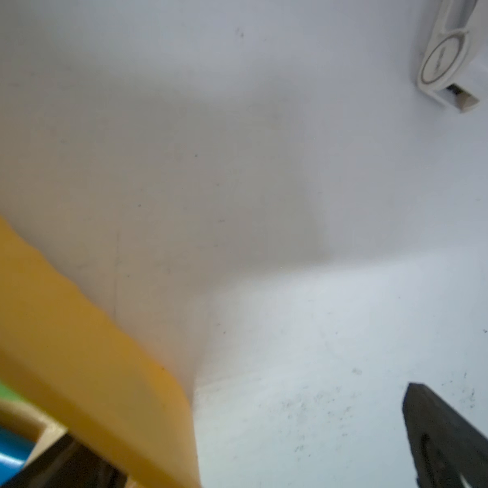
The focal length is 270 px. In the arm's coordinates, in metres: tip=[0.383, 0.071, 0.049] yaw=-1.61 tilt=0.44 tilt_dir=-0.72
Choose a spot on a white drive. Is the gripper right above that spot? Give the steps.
White drive: pixel (458, 59)
Spot straight below the gripper: (242, 341)
Offset right in the image ≈ 0.093 m
Offset up in the image ≈ 0.125 m
Image right, in the arm's axes = (cos(yaw), sin(yaw)) = (cos(-1.61), sin(-1.61)) = (-0.039, -0.999)
Image up, in the arm's axes = (-sin(yaw), cos(yaw)) = (0.999, -0.039)
Move = offset right × image right + offset up × image up = 0.093 × (-0.039, -0.999) + 0.125 × (0.999, -0.039) = (0.121, -0.098) m
Goal = tip + move = (0.383, 0.071) + (0.121, -0.098) = (0.504, -0.027) m
Distance to move = √(0.121² + (-0.098)²) = 0.156 m
Lined up (within 0.02 m)? 0.156 ≥ 0.02, so no
